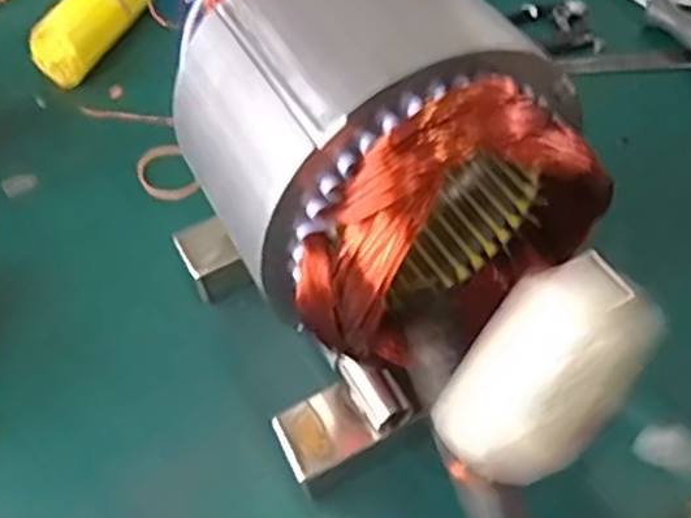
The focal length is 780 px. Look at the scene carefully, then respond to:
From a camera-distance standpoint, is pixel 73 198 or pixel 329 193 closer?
pixel 329 193

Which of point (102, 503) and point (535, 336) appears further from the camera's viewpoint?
point (102, 503)

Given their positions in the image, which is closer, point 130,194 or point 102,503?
point 102,503

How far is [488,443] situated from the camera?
0.282m

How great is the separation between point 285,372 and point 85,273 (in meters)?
0.146

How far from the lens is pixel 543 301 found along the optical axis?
0.934 ft

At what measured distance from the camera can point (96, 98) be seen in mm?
588

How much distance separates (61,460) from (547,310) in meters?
0.266

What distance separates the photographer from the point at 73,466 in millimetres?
406

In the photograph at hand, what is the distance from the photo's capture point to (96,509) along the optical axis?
0.395 meters

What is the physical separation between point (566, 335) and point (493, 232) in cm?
10.4

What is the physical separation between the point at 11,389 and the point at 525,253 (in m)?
0.286

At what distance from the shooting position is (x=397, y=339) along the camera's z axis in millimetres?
342

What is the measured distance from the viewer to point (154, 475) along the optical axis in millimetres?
401

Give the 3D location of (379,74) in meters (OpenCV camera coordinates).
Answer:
(0.012, -0.065, 0.275)

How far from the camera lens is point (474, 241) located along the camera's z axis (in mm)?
378

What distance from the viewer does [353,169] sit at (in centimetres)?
28.5

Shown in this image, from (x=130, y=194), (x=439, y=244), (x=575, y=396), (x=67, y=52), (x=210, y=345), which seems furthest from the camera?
(x=67, y=52)

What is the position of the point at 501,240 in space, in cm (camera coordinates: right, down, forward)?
(7.5, -0.9, 37.0)

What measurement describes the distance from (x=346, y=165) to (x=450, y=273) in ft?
0.367

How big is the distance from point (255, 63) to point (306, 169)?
0.169ft

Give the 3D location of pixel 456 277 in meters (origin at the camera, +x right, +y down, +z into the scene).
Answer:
(0.054, 0.009, 0.376)

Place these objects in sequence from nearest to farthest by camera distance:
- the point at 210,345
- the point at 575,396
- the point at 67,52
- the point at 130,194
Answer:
the point at 575,396 → the point at 210,345 → the point at 130,194 → the point at 67,52
